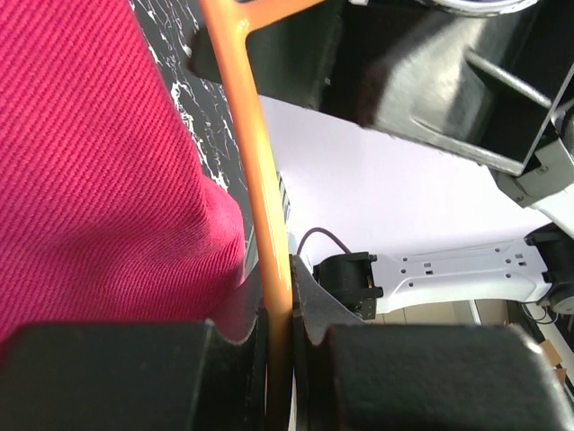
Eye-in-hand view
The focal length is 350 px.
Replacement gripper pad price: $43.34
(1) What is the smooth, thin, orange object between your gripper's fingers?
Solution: It looks like a clothes hanger.
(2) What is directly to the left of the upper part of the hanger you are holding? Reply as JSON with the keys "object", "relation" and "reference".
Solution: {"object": "red ribbed fabric", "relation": "left of", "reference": "hanger"}
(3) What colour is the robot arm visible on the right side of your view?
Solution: It is white with black joints.
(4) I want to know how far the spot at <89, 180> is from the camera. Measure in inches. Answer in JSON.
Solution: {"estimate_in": 3.3}
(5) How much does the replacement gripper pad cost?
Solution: $43.34
